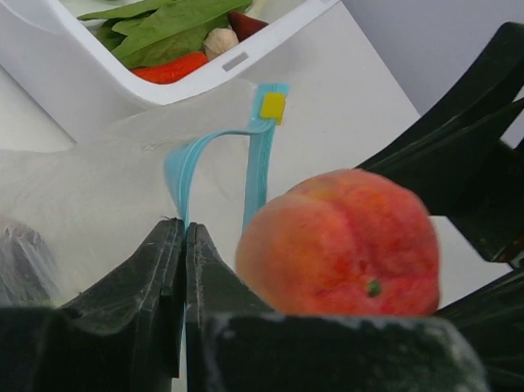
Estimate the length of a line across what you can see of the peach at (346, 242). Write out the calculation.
True size: about 7.0 cm
Edge pixels: (240, 241), (437, 243)
Apparent size = sqrt((437 - 240)^2 + (243 - 241)^2) = 197 px
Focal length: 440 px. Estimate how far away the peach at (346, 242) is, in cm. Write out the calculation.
Depth = focal length * true size / apparent size = 440 * 7.0 / 197 = 15.6 cm
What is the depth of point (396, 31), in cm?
81.8
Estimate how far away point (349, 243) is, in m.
0.148
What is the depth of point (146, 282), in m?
0.093
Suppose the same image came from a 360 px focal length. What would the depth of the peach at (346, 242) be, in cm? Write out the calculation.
Depth = focal length * true size / apparent size = 360 * 7.0 / 197 = 12.8 cm
